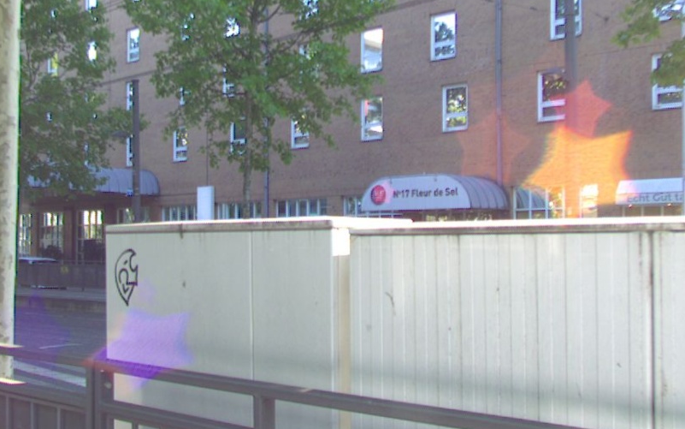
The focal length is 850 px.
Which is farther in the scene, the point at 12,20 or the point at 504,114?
the point at 504,114

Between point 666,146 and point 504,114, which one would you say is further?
point 504,114

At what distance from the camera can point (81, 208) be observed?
1873 inches

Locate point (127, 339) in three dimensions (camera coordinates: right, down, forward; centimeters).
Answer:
(-388, 220, 1508)

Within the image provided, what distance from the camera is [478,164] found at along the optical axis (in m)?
32.2

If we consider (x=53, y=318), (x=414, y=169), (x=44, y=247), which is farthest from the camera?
(x=44, y=247)

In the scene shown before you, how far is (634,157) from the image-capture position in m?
28.8

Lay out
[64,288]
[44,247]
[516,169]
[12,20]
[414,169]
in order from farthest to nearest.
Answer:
[44,247] > [414,169] > [516,169] > [64,288] > [12,20]

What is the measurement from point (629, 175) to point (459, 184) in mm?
5385

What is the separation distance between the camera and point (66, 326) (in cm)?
1816

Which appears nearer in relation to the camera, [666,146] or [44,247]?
[666,146]

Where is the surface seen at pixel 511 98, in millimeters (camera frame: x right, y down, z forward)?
(5987, -4062, 31537)

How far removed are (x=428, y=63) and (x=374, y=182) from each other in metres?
5.48

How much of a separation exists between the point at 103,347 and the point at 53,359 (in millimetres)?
1649

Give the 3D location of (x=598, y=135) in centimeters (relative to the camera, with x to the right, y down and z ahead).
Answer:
(843, -254, 2952)

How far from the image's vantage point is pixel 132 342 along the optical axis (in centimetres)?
1467

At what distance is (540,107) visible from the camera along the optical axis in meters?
31.1

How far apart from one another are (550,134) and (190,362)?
21293 mm

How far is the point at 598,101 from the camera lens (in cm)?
2954

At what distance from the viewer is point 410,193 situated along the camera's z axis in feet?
101

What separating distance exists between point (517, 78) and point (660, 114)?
5.18 meters

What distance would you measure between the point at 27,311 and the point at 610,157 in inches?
754

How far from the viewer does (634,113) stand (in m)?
28.9
